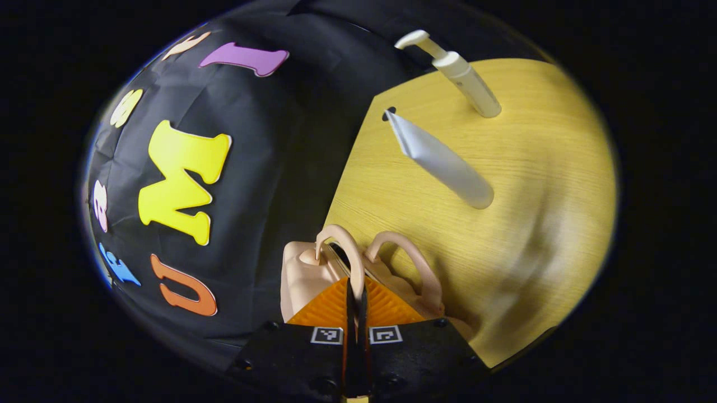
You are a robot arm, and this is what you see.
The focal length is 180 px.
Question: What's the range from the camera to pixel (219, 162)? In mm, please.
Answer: 369

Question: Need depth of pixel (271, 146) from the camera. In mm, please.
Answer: 429

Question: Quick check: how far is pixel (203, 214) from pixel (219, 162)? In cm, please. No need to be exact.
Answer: 18

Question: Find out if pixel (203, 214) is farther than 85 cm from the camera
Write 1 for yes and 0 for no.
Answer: 0

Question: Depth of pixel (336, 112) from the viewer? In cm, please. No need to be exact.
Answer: 49

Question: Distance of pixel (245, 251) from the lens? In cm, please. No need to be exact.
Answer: 46

